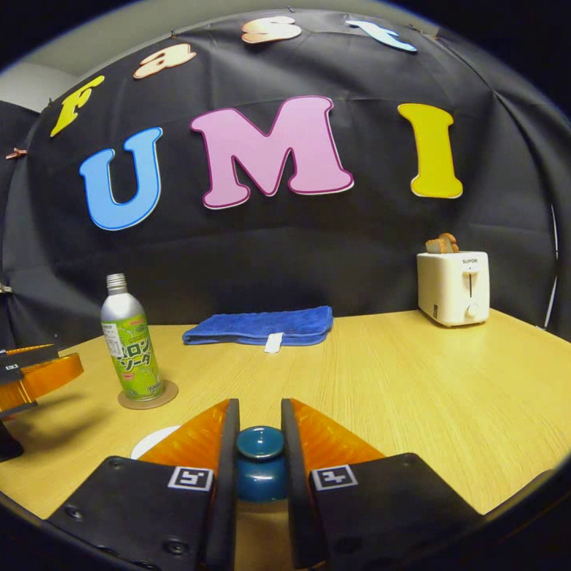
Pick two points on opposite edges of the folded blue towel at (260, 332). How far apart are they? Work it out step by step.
True size ≈ 38.1 cm
Endpoints: (182, 339), (332, 326)
Size in the image = √((332 - 182)² + (339 - 326)²) = 151 px
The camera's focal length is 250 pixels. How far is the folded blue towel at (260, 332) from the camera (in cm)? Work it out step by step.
Distance from the camera = focal length · true size / size in the image = 250 · 38.1 / 151 = 63.1 cm
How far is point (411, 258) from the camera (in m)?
0.605
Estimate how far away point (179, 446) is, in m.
0.087
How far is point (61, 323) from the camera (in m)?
0.738
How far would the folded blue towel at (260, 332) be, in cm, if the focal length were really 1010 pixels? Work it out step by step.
Distance from the camera = focal length · true size / size in the image = 1010 · 38.1 / 151 = 254.8 cm
